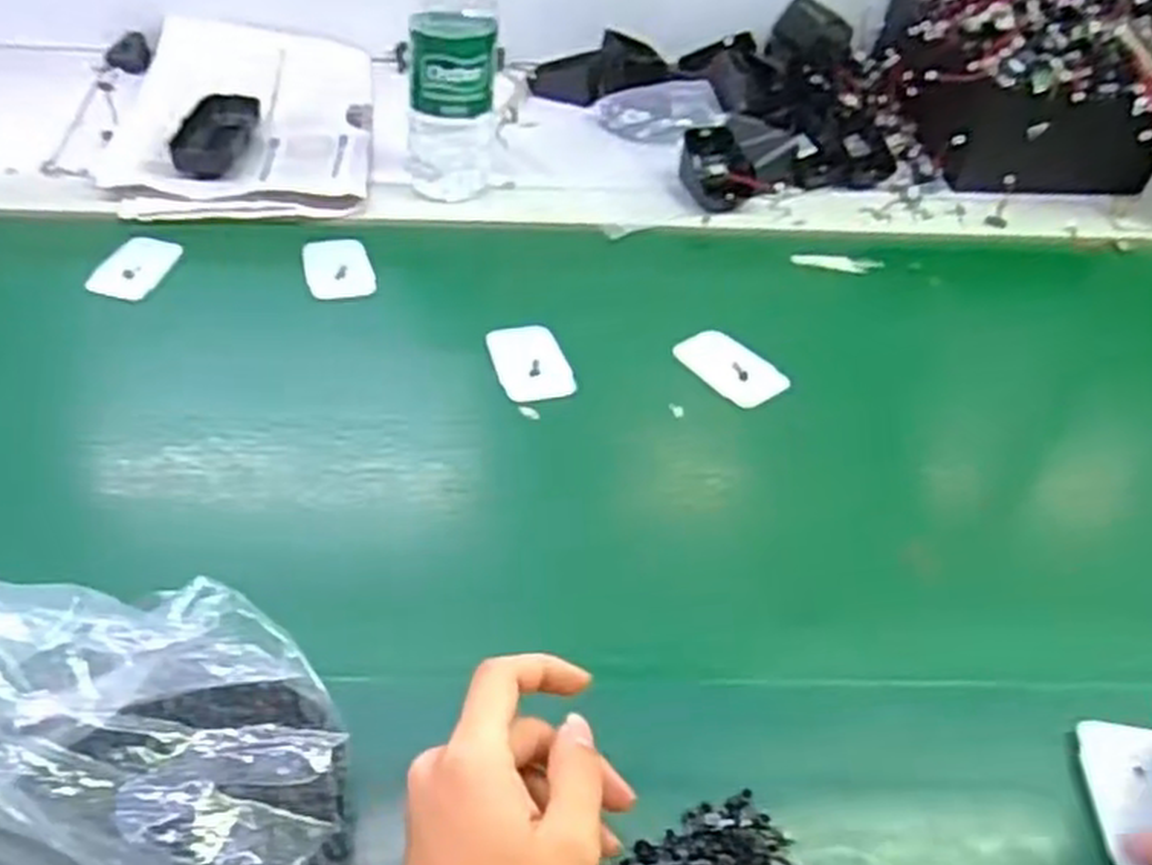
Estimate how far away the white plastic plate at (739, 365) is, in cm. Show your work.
Edge pixels: (684, 339), (774, 398)
Actual size ≈ 7.0 cm
Size in pixels = √((774 - 684)² + (398 - 339)²) = 108 px
Focal length ≈ 950 px
Distance = focal length · actual size / size in pixels = 950 · 7.0 / 108 = 61.6 cm
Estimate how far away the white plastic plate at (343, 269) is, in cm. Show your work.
Edge pixels: (303, 270), (374, 270)
Actual size ≈ 5.0 cm
Size in pixels = 374 - 303 = 71 px
Distance = focal length · actual size / size in pixels = 950 · 5.0 / 71 = 66.9 cm
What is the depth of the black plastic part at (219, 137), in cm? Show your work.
Edge pixels: (169, 140), (255, 139)
Actual size ≈ 6.9 cm
Size in pixels = √((255 - 169)² + (140 - 139)²) = 86 px
Distance = focal length · actual size / size in pixels = 950 · 6.9 / 86 = 76.2 cm
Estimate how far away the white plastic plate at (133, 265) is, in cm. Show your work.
Edge pixels: (85, 289), (182, 248)
Actual size ≈ 7.4 cm
Size in pixels = √((182 - 85)² + (289 - 248)²) = 105 px
Distance = focal length · actual size / size in pixels = 950 · 7.4 / 105 = 67.0 cm
